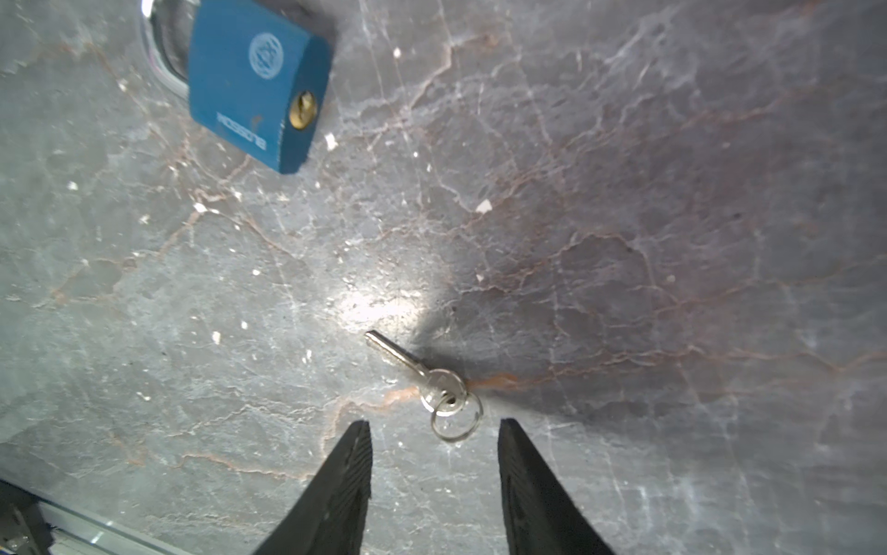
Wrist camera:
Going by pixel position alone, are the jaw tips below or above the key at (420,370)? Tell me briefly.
The jaw tips appear below the key at (420,370) in the image.

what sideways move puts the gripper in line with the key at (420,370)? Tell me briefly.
Close to 0.5 cm to the left.

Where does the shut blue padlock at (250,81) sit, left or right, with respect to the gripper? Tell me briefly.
Should be left.

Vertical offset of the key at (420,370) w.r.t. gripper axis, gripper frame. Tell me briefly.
Just 0.4 cm up.

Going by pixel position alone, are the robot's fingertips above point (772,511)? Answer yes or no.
Yes.

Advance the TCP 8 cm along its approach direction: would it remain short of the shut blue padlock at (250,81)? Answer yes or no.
No.

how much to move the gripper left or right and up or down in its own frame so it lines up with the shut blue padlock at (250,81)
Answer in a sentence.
It's 5.0 cm to the left and 9.1 cm up in the gripper's frame.

